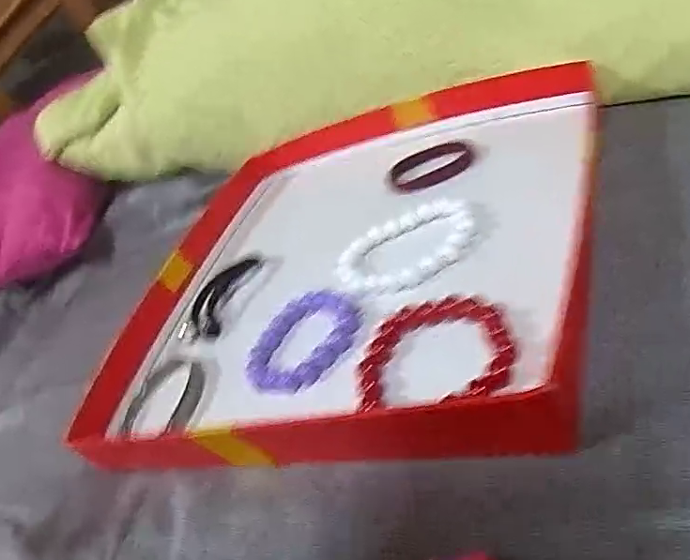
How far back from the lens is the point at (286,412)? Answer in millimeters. 236 mm
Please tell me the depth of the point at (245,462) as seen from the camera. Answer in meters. 0.225 m
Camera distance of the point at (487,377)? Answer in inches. 7.2 in
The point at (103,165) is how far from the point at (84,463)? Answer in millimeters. 365 mm
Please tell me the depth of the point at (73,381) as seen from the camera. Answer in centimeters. 41.2 cm
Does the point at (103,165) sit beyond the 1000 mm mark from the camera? No
